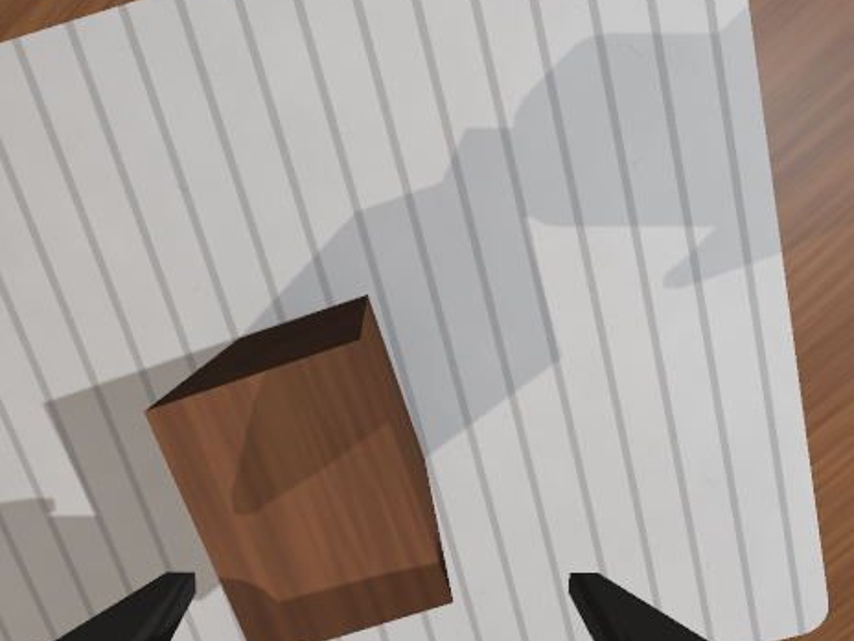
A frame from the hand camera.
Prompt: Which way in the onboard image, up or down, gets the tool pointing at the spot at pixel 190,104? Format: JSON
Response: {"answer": "up"}

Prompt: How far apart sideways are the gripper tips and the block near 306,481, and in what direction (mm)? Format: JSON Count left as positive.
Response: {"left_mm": 22}

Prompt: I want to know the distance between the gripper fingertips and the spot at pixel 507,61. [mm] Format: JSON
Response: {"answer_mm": 203}

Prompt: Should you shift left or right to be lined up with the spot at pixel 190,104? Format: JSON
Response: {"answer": "left"}

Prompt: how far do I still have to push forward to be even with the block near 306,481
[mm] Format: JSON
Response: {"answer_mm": 19}

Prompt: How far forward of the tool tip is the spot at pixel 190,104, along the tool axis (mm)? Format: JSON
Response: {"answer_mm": 114}

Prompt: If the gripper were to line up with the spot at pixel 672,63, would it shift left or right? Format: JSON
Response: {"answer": "right"}

